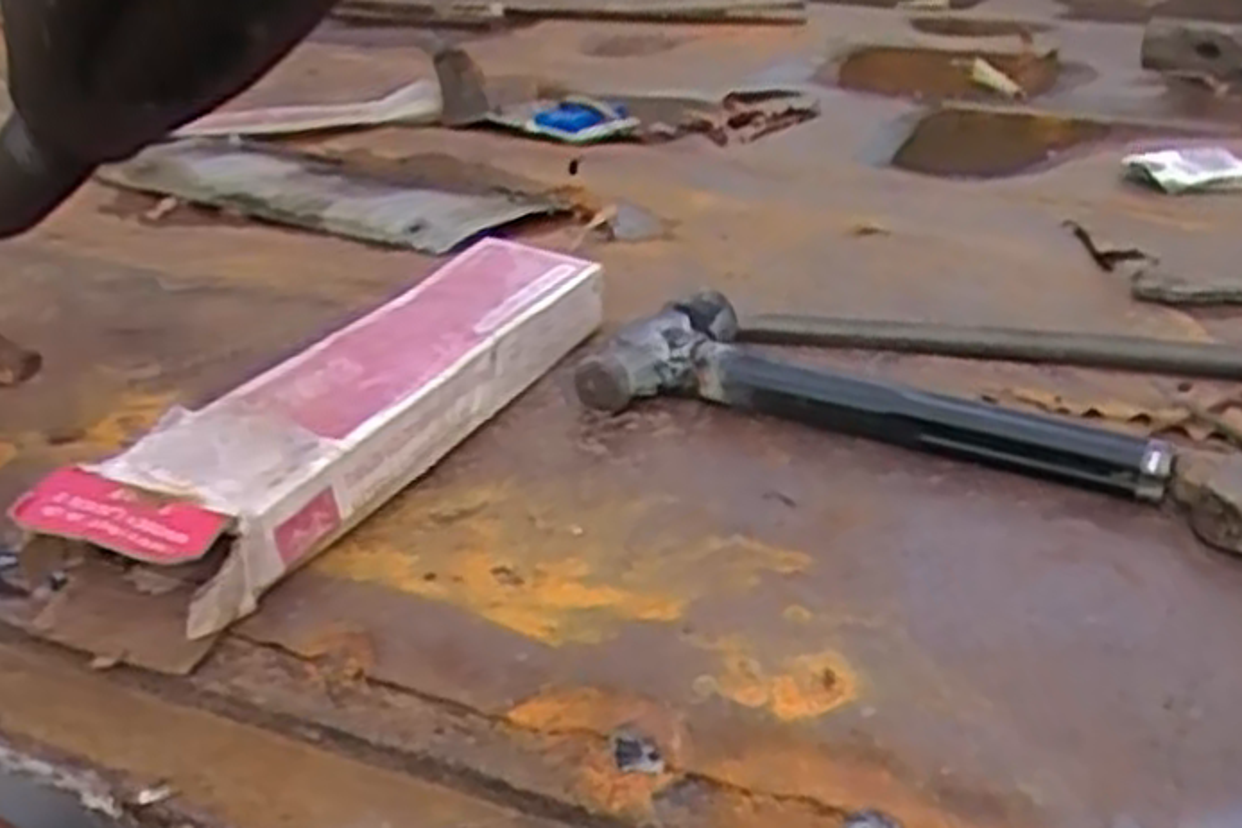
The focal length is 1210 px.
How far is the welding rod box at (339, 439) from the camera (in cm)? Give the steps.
Opposite edges: (85, 543), (602, 265)
Physical size ≈ 27.1 cm
Apparent size = √((602 - 85)² + (543 - 265)²) = 587 px
Depth = focal length × physical size / apparent size = 1210 × 27.1 / 587 = 55.9 cm
